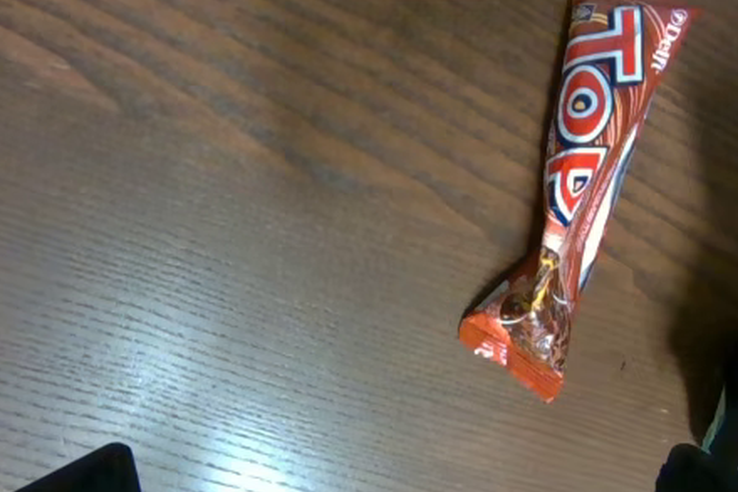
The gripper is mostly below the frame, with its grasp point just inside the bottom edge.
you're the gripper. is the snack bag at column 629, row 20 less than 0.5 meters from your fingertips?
Yes.
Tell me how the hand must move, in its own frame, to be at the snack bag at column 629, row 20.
Right: 0.093 meters; up: 0.071 meters; forward: 0.168 meters.
